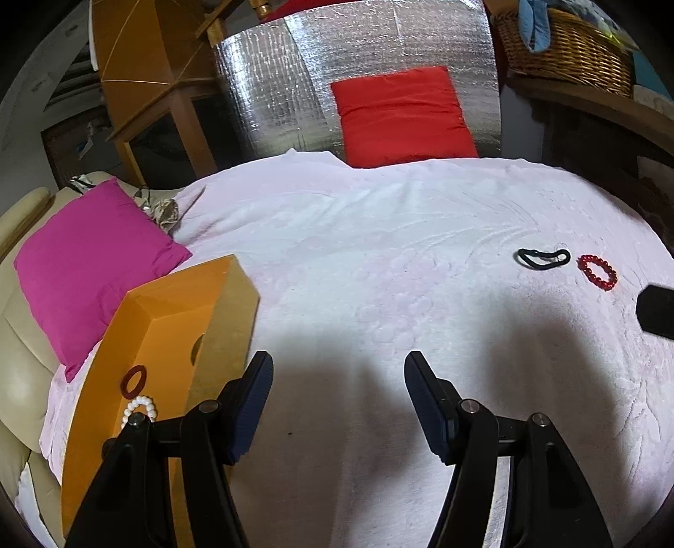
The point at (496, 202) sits 34 cm from the camera.
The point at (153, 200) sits 66 cm from the camera.
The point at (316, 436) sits 17 cm from the camera.
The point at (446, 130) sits 61 cm from the camera.
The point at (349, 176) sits 53 cm from the camera.
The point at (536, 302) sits 19 cm from the camera.
